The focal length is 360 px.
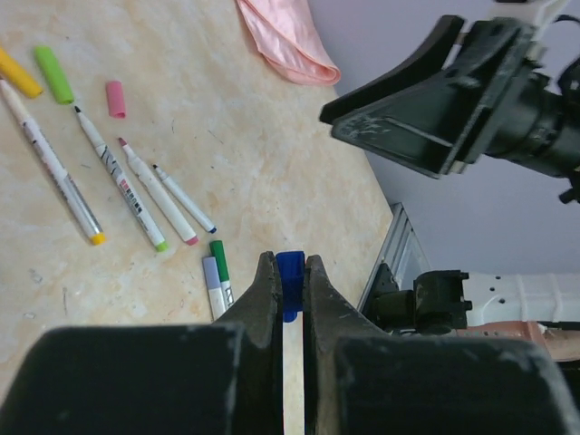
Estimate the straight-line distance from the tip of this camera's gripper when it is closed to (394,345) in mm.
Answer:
116

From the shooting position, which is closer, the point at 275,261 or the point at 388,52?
the point at 275,261

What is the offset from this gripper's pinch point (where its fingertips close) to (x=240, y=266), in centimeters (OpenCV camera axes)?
(-6.0, 3.4, 23.6)

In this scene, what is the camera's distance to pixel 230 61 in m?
0.45

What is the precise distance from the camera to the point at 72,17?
0.30 metres

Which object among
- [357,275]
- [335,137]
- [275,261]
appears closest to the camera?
[275,261]

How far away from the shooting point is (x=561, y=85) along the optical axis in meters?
0.25

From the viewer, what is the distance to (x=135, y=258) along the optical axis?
29.3cm

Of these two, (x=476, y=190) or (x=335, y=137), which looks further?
(x=476, y=190)

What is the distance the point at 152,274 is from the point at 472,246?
2.424 feet

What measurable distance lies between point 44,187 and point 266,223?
0.777ft

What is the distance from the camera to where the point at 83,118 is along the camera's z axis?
0.914ft

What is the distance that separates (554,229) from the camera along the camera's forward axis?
72.3 centimetres

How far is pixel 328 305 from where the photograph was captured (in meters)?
0.09

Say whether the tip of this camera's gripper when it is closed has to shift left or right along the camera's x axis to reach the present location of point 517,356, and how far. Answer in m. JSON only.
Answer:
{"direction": "right", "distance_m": 0.020}

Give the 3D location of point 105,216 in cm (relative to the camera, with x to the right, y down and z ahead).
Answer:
(-15.1, -0.2, 28.1)

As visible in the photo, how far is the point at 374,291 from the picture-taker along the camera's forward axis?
1.986 ft

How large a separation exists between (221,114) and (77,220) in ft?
0.70

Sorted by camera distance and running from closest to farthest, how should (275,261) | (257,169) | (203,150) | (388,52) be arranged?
(275,261) → (203,150) → (257,169) → (388,52)

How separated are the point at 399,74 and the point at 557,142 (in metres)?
0.12

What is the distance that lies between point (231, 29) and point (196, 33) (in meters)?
0.07

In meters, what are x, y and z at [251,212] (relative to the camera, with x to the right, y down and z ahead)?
(-0.051, -0.007, 0.419)

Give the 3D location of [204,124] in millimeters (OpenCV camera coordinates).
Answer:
(-100, -103, 391)

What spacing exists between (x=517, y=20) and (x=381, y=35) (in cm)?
52.5

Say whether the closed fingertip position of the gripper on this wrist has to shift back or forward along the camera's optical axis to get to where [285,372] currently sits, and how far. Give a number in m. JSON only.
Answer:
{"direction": "back", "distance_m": 0.070}

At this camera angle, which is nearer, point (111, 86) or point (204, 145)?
point (111, 86)

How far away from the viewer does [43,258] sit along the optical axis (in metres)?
0.24
